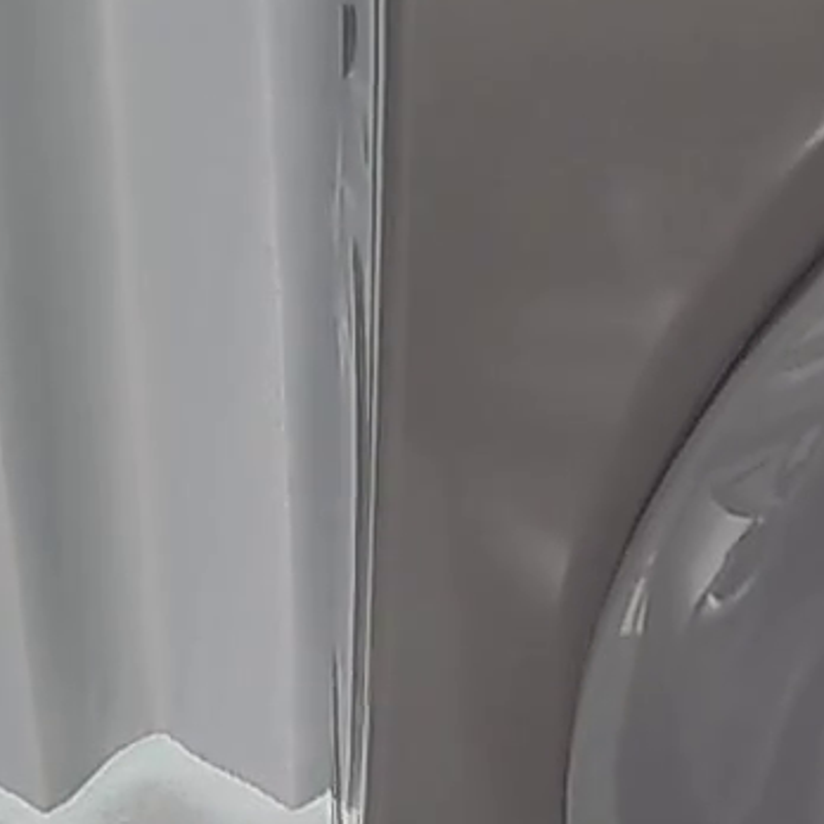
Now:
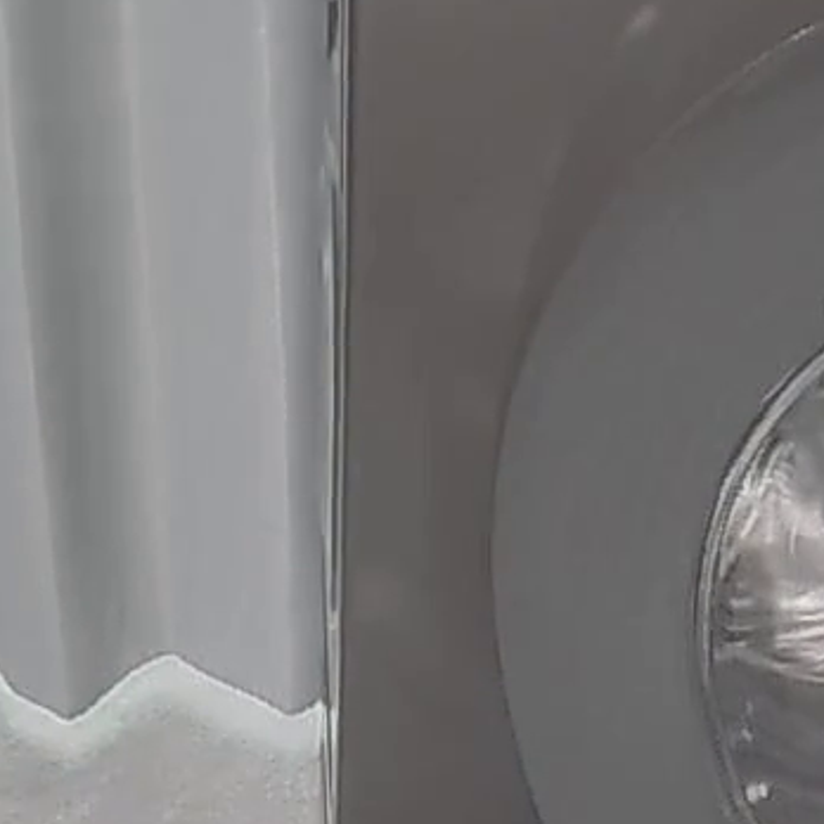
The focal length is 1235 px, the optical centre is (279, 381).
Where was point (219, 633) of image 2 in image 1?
[217, 717]
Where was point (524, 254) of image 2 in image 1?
[633, 378]
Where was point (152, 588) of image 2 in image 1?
[141, 667]
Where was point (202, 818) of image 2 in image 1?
out of view
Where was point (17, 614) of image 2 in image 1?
out of view
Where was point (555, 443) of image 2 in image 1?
[672, 648]
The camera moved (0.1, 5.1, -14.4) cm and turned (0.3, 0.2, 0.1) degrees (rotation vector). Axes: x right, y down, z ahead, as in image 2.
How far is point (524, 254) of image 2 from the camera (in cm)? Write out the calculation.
Same point in image 1: (633, 378)
Lens distortion: small
With the camera's turn undone = (633, 378) rotated by (-0.3, -0.2, -0.1) degrees = (628, 384)
Shift in y = 384 − 254 = 130 px
Pixels from centre = 384 − 381 = 3 px
Depth = (focal length × move down − pixels from centre × move ahead) / shift = (1235 × 5.1 − 3 × (-14.4)) / 130 = (6298.5 − (-43.2)) / 130 = 6341.7 / 130 = 48.8 cm
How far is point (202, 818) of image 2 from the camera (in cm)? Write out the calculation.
Same point in image 1: out of view, so can't triangulate
Depth by eye ≈ 101.2 cm
